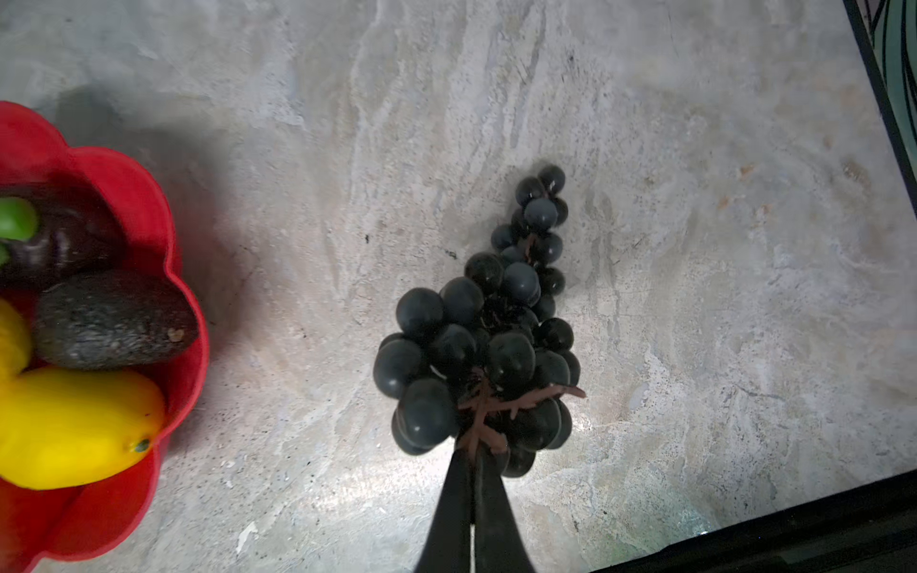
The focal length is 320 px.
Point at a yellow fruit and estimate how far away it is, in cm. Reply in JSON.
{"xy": [100, 442], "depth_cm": 17.1}
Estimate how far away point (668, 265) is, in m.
0.216
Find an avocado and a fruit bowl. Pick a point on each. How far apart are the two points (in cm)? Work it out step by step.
Avocado: at (112, 319), depth ≈ 17.2 cm
Fruit bowl: at (97, 508), depth ≈ 18.8 cm
Offset in the image plane ≈ 10.8 cm
Depth offset = 18.8 − 17.2 = 1.6 cm
Straight-line distance = √(offset in the image plane² + depth offset²) = √(10.8² + 1.6²) = 10.9 cm
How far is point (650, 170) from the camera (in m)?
0.218
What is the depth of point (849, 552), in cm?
20.7
